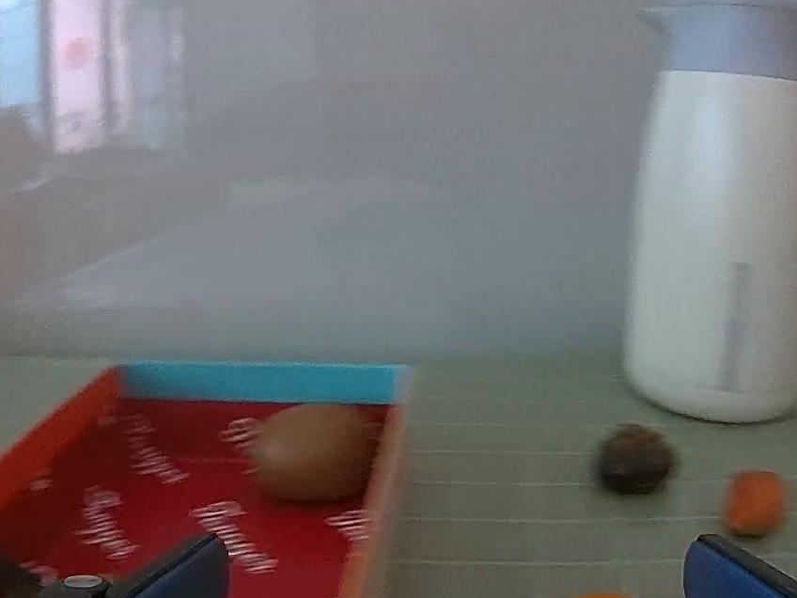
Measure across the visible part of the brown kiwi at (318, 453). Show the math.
Real size ≈ 4.8 cm
Endpoints: (318, 403), (318, 503)
Size in pixels = 503 − 403 = 100 px
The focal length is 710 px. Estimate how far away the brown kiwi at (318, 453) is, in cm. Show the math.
Distance = focal length × real size / size in pixels = 710 × 4.8 / 100 = 34.1 cm
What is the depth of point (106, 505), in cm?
32.7
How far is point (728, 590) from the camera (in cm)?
11.4
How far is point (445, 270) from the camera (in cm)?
52.9
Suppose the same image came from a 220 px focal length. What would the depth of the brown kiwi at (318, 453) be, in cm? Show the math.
Distance = focal length × real size / size in pixels = 220 × 4.8 / 100 = 10.6 cm
